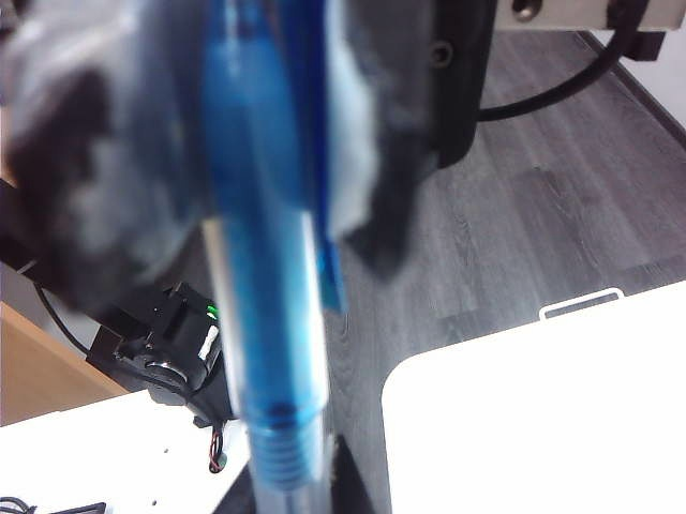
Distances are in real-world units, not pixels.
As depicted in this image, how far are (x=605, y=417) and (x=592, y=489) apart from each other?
6.7 cm

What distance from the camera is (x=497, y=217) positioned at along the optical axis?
1.614 meters

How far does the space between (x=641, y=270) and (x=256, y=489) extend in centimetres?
142.0

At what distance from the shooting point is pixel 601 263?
4.370ft

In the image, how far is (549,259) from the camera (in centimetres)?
141.2

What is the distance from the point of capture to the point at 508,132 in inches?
75.40

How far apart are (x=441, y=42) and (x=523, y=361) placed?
0.465 metres

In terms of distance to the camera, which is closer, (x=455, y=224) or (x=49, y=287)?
(x=49, y=287)

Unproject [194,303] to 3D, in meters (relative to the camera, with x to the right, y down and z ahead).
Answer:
(-0.139, 0.043, 0.438)

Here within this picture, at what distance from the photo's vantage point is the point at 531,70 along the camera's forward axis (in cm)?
219.5

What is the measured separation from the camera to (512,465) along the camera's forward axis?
17.48 inches

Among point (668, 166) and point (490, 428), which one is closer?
point (490, 428)

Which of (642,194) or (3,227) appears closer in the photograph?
(3,227)

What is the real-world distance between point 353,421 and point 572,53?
1.852 m

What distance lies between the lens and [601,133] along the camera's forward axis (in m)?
1.688

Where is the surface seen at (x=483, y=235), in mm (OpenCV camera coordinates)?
(438, -67, 1585)

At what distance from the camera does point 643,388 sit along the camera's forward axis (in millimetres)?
444

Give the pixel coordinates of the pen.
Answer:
(262, 353)
